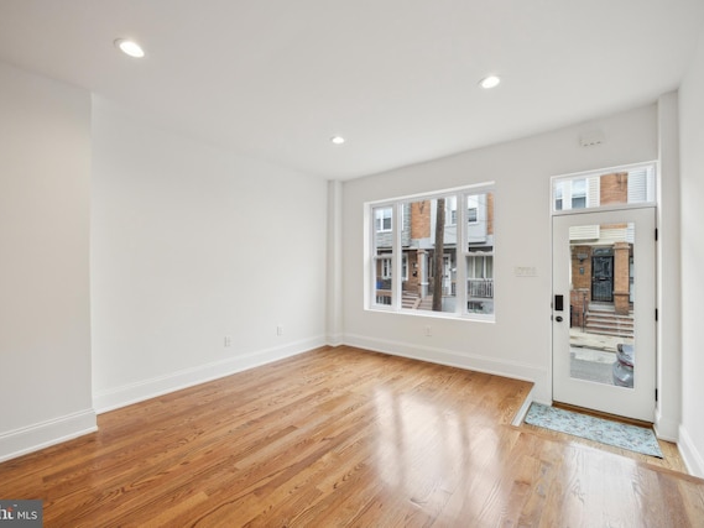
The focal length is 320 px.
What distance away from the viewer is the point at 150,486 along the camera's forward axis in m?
1.99

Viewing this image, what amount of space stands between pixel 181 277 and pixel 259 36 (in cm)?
257

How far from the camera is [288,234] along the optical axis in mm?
4822

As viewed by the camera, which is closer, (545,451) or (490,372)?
(545,451)

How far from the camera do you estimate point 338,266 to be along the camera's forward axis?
5.49 m

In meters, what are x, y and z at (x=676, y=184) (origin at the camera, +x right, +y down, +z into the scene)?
(2.69, -0.66, 2.67)

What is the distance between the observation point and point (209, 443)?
8.10 ft

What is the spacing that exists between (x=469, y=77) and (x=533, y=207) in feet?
5.92

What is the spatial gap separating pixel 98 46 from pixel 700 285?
430 cm

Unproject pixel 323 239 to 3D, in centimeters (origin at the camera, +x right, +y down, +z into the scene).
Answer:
(-48, -42, 542)

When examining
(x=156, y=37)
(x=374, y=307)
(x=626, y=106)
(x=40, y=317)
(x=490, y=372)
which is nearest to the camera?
(x=156, y=37)

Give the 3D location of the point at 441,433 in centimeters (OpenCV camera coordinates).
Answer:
(72, 137, 260)

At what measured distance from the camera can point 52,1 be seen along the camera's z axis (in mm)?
1780

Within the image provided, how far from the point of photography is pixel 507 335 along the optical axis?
3809 mm

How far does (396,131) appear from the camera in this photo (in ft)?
11.5

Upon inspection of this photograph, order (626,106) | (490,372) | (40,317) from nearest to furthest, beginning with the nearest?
(40,317) < (626,106) < (490,372)

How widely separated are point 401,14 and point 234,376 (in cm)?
389

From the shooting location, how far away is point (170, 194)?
3496 millimetres

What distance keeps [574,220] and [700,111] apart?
1367 mm

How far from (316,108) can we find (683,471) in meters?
4.06

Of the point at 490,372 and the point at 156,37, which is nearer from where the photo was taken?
the point at 156,37

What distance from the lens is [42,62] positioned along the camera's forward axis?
7.56 feet
